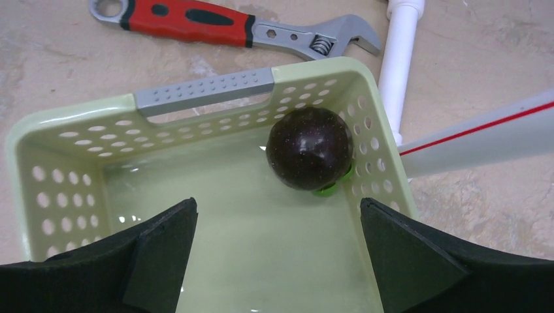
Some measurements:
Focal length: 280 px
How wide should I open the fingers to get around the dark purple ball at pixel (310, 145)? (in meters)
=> About 0.061 meters
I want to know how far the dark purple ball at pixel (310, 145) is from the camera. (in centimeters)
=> About 19.1 centimeters
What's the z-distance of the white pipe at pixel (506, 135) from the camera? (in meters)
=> About 0.122 meters
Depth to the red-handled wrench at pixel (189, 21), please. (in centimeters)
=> About 23.7 centimeters
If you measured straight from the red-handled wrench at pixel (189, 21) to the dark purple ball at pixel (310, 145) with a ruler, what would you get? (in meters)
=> About 0.151 meters
